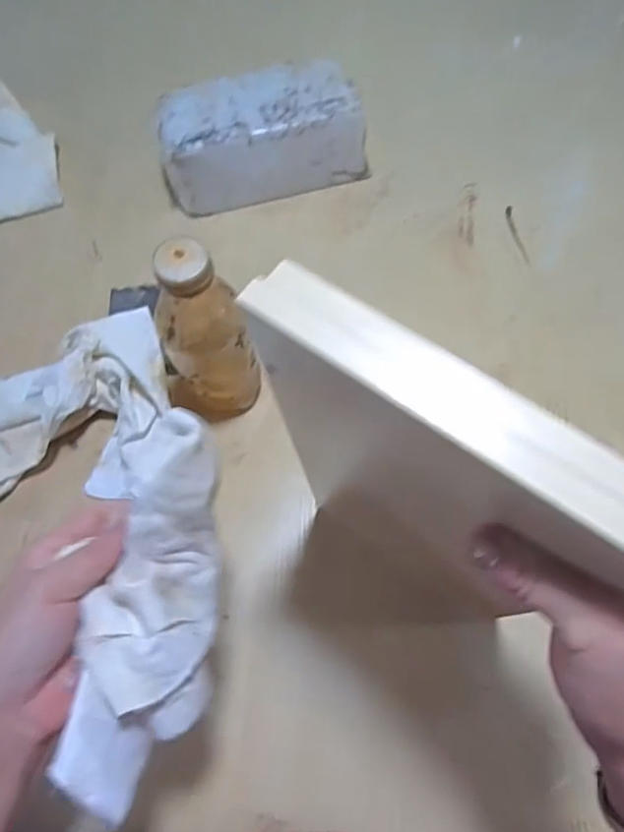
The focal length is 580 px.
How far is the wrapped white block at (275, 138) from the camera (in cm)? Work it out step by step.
Edges: (160, 160), (363, 112)
Physical size ≈ 23.7 cm
Size in the image = √((363 − 160)² + (160 − 112)²) = 209 px
Distance from the camera = focal length × physical size / size in the image = 580 × 23.7 / 209 = 65.8 cm
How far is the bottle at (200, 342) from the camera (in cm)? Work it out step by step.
Edges: (184, 237), (218, 423)
Physical size ≈ 15.8 cm
Size in the image = √((218 − 184)² + (423 − 237)²) = 189 px
Distance from the camera = focal length × physical size / size in the image = 580 × 15.8 / 189 = 48.5 cm
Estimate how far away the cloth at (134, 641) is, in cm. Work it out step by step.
Edges: (192, 413), (108, 822)
Physical size ≈ 22.7 cm
Size in the image = √((192 − 108)² + (822 − 413)²) = 418 px
Distance from the camera = focal length × physical size / size in the image = 580 × 22.7 / 418 = 31.5 cm
